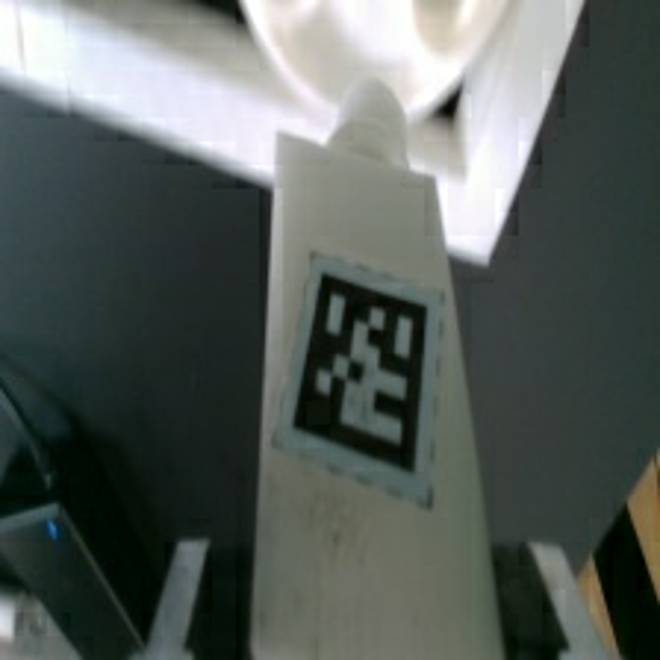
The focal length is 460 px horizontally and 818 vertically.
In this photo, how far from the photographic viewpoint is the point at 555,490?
305 mm

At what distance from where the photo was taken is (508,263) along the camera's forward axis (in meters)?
0.236

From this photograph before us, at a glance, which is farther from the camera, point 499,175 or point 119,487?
point 119,487

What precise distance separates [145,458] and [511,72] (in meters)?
0.236

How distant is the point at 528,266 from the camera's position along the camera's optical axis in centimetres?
23.6

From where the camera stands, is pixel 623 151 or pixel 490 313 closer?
pixel 623 151

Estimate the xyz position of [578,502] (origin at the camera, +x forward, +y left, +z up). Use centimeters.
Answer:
(30.9, -16.2, -6.6)

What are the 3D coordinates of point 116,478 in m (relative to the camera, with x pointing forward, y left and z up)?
(0.294, 0.138, -0.055)

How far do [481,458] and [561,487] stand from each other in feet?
0.189

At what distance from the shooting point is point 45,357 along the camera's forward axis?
10.02 inches

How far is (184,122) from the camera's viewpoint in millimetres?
173

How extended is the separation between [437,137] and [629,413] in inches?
6.83

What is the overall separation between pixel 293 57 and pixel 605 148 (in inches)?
5.73

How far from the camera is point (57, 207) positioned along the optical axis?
0.720 ft

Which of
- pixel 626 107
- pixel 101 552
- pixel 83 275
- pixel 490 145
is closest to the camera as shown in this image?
pixel 490 145

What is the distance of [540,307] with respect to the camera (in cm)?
24.7

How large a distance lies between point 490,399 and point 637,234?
0.286 feet

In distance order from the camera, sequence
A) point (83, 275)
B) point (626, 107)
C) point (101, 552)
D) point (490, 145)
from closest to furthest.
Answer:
point (490, 145) < point (626, 107) < point (83, 275) < point (101, 552)

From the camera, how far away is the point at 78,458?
0.274 m

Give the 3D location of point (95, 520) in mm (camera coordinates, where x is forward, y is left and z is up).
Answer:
(280, 143, -66)

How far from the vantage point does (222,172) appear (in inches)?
8.42

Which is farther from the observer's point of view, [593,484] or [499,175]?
[593,484]
